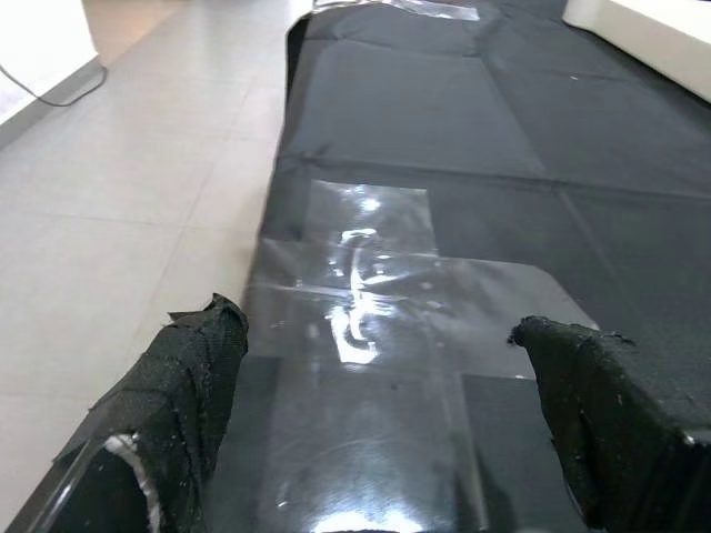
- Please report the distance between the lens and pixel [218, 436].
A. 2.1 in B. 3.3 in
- B.
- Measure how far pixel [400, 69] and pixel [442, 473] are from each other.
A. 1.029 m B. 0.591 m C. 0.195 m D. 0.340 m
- D.
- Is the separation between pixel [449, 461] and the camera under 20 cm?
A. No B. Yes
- B.
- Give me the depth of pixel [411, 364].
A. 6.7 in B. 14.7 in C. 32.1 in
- A.
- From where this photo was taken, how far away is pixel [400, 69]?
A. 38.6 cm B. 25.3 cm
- A.
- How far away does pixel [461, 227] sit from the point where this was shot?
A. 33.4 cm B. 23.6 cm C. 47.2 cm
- B.
